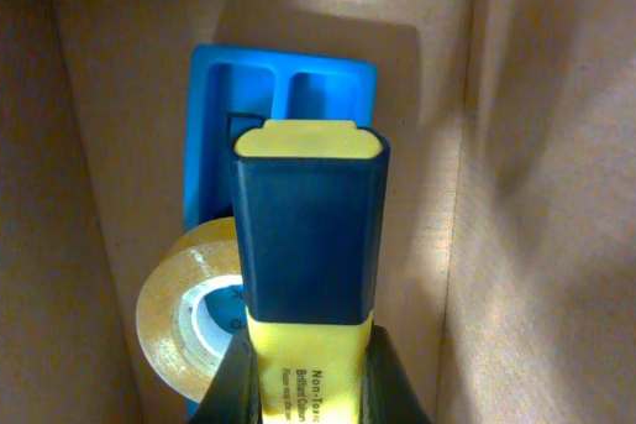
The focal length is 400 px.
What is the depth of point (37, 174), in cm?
11.8
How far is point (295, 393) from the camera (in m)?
0.079
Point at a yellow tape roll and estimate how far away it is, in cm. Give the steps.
Location: (184, 341)
Edges: (171, 385), (202, 225)
Span in pixels = sqrt((202 - 171)^2 + (385 - 225)^2) = 163 px
Physical span ≈ 4.7 cm
Distance = focal length * physical span / span in pixels = 400 * 4.7 / 163 = 11.5 cm
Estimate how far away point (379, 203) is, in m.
0.062
